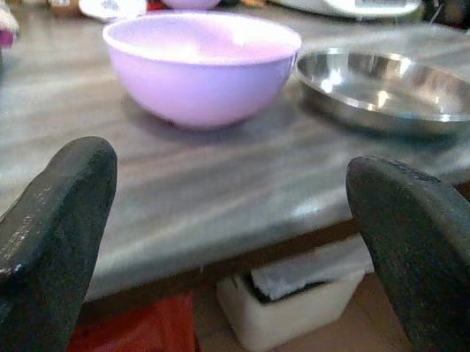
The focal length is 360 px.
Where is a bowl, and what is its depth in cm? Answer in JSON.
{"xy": [200, 69], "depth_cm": 20.9}
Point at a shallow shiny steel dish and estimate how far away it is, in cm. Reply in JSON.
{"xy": [391, 93], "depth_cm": 32.9}
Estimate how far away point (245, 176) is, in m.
0.220
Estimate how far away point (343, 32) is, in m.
0.591
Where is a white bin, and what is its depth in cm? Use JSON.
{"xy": [305, 316], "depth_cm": 82.2}
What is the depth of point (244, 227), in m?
0.186
